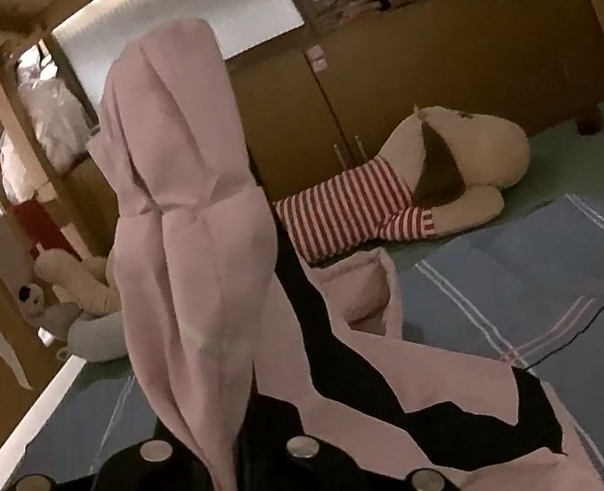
<question>At what distance from the camera does the spot at (156,185) appear? A rough figure will do.</question>
<answer>0.08 metres</answer>
<question>At what distance from the camera does the spot at (385,220) appear? A rough figure will do.</question>
<answer>0.83 metres</answer>
<question>At what distance from the camera does the spot at (427,303) appear? A rough figure will do.</question>
<answer>0.60 metres</answer>
